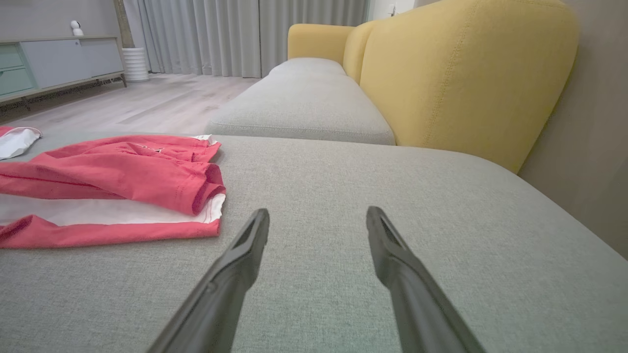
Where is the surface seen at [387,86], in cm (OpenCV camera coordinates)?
(27.0, -40.4, 88.2)

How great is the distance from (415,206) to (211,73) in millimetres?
4136

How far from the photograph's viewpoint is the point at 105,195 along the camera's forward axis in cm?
25.6

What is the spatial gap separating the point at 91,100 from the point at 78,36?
557mm

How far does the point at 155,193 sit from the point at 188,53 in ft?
13.628

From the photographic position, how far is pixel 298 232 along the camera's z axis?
239 millimetres

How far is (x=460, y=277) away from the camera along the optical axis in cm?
21.1

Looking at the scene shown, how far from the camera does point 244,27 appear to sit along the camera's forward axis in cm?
326.4

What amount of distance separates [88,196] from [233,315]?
284mm

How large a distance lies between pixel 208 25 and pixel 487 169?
4034 millimetres

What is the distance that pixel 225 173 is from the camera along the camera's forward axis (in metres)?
0.319

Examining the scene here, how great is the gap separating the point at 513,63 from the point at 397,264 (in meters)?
0.652

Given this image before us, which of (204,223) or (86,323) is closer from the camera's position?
(86,323)

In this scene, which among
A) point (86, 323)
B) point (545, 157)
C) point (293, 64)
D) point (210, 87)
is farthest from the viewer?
point (210, 87)

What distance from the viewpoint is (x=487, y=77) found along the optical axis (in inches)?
20.24

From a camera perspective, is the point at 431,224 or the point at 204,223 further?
the point at 431,224

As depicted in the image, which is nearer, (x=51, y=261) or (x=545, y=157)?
(x=51, y=261)

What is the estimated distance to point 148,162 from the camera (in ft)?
0.820

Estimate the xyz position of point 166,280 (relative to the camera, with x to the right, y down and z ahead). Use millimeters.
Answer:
(-119, 68, 191)

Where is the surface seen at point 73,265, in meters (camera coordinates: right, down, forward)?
(-0.203, 0.059, 0.195)

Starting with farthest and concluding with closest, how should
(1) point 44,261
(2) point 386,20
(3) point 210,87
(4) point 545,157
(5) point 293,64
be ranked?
1. (3) point 210,87
2. (5) point 293,64
3. (2) point 386,20
4. (4) point 545,157
5. (1) point 44,261

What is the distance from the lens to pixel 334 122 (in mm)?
681

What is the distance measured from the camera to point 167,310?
0.174 metres
